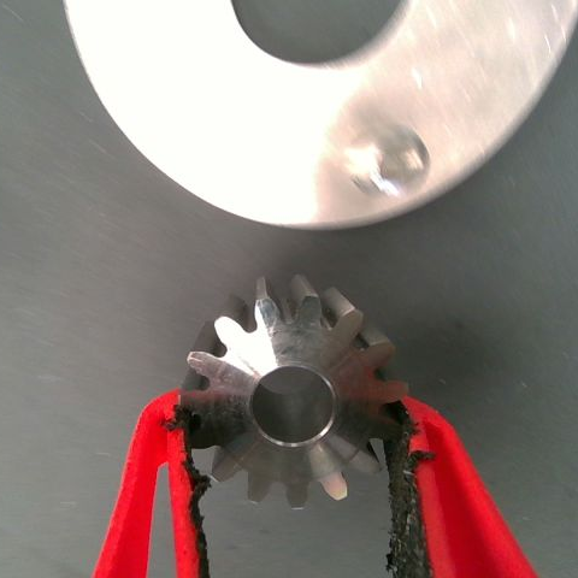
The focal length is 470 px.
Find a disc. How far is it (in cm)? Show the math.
Pixel: (210, 133)
Endpoints: (110, 114), (528, 114)
Span in the image = 528 - 110 = 418 px
Physical span: about 11.9 cm
Depth = focal length * physical span / span in the image = 470 * 11.9 / 418 = 13.4 cm
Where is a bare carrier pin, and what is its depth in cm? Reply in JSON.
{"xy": [387, 161], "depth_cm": 13.5}
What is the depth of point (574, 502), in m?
0.160
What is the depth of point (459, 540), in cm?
6.8
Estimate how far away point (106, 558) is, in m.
0.062
